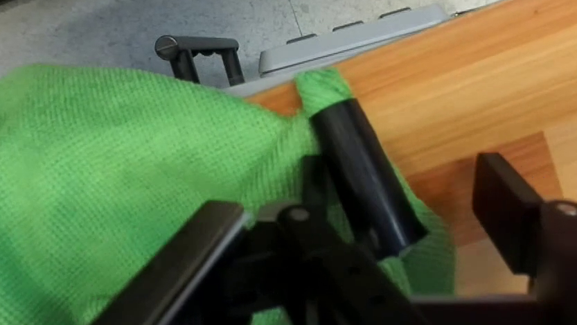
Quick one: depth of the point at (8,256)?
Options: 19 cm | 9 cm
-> 19 cm
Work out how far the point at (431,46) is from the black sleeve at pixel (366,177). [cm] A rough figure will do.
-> 5 cm
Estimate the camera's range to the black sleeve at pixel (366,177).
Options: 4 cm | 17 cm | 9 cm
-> 17 cm
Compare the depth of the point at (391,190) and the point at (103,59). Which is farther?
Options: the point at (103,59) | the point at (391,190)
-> the point at (103,59)
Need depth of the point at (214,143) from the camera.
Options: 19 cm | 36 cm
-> 19 cm
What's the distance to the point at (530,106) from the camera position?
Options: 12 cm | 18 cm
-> 18 cm
